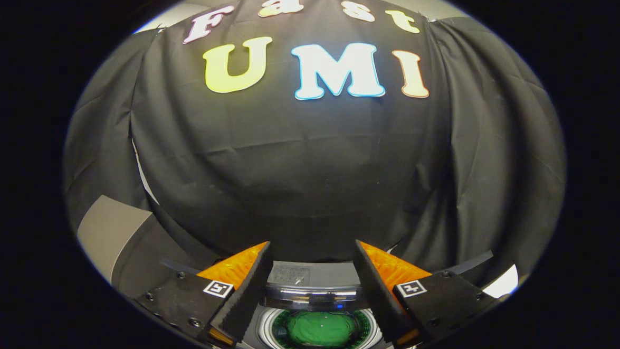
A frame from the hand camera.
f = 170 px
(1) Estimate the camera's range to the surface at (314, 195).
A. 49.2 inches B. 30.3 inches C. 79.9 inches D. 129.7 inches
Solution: B
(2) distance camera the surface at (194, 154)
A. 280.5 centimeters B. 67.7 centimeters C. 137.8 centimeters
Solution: B
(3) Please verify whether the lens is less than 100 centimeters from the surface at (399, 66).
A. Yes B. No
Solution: A
